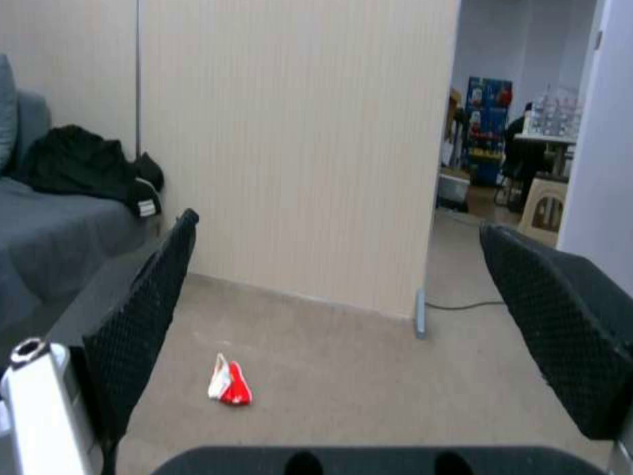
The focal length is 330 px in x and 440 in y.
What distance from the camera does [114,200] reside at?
1.225m

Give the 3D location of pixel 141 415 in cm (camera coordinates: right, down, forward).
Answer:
(-42.8, 32.7, 81.9)

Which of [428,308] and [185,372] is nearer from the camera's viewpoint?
[185,372]

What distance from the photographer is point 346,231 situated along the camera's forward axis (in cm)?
141.6

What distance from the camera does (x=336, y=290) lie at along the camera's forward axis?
1461 mm

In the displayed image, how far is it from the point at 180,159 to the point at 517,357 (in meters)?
1.490

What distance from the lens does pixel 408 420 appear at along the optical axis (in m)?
0.917

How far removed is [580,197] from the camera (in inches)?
45.90

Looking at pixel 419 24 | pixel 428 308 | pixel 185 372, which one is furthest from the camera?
pixel 428 308

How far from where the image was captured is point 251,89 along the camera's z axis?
4.491 ft

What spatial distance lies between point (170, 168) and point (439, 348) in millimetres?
1243

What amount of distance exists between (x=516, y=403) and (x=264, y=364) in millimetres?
783

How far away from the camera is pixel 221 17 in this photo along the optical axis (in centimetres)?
133.9

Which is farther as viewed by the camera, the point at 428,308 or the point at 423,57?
the point at 428,308

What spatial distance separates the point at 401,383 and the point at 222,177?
0.942m

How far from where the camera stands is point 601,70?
1.098 meters

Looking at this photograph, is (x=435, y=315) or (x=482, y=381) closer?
(x=482, y=381)

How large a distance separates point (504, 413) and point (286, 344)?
0.689 m

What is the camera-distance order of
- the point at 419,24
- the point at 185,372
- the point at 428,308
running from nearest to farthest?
the point at 185,372, the point at 419,24, the point at 428,308

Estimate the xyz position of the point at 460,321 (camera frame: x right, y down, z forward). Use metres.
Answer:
(0.641, 0.281, 1.492)

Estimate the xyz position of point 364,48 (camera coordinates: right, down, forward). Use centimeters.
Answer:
(18.6, -54.8, 129.4)

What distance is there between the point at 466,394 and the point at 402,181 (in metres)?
0.631

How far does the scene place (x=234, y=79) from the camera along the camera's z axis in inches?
54.00
